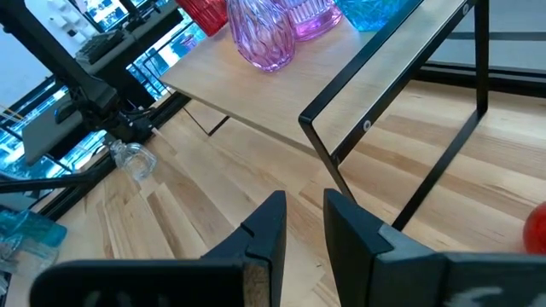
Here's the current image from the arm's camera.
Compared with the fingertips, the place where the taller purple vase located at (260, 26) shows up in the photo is higher.
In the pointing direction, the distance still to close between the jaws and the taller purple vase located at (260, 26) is 0.175 m.
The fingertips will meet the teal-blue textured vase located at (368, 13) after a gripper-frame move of 0.064 m to the right, 0.085 m up and 0.159 m forward.
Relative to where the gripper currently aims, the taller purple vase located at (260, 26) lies 0.027 m to the left and 0.076 m up.
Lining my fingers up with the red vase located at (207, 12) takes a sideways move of 0.120 m to the left.
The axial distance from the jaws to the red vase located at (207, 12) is 0.378 m.
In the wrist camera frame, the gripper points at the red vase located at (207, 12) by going up.
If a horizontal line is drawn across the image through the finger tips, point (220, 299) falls below it.
